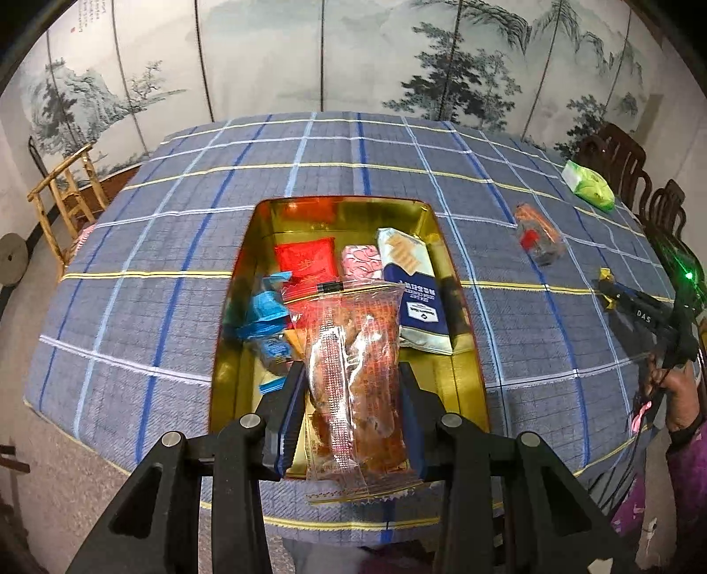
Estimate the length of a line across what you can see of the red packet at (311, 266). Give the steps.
Physical span ≈ 4.9 cm
Opposite edges: (284, 271), (336, 262)
Span in pixels = √((336 − 284)² + (271 − 262)²) = 53 px
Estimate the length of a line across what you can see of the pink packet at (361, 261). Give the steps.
Physical span ≈ 3.6 cm
Opposite edges: (341, 263), (381, 261)
Span in pixels = √((381 − 341)² + (263 − 261)²) = 40 px
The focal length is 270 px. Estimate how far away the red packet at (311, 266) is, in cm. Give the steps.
Depth = focal length × physical span ÷ span in pixels = 270 × 4.9 ÷ 53 = 25.0 cm
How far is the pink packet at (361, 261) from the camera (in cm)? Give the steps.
Depth = focal length × physical span ÷ span in pixels = 270 × 3.6 ÷ 40 = 24.3 cm
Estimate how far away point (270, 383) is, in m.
0.183
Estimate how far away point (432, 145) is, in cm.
44.9
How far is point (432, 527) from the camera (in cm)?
14.6
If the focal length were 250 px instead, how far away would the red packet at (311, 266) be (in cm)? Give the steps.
Depth = focal length × physical span ÷ span in pixels = 250 × 4.9 ÷ 53 = 23.1 cm
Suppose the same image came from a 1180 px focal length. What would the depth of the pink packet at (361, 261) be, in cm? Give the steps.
Depth = focal length × physical span ÷ span in pixels = 1180 × 3.6 ÷ 40 = 106.2 cm
